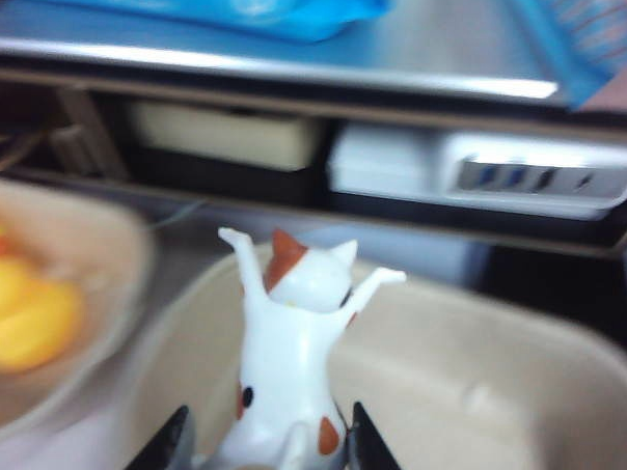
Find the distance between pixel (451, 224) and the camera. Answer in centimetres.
It's roughly 22.6 cm from the lens.
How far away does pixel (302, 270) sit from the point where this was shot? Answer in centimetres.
It's 11.0 cm away.
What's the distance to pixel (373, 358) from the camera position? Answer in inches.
Approximately 8.9 in.
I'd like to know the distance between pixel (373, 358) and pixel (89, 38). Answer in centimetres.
~18.9 cm
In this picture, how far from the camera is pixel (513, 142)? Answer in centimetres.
Roughly 18.1 cm.
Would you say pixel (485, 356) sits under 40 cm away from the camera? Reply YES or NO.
YES
